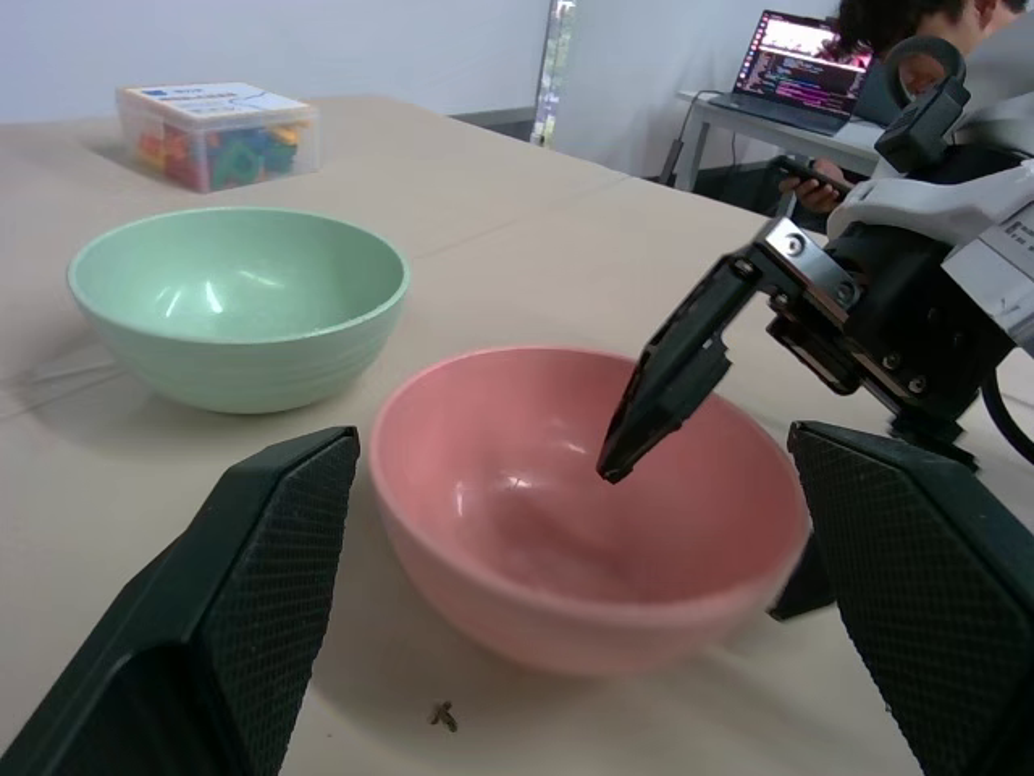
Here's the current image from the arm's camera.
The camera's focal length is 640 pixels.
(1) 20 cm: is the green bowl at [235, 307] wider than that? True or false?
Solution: false
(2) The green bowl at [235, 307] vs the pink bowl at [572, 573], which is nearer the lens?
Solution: I'd say the pink bowl.
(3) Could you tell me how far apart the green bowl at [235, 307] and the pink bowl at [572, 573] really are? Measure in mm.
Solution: Somewhere around 227 mm.
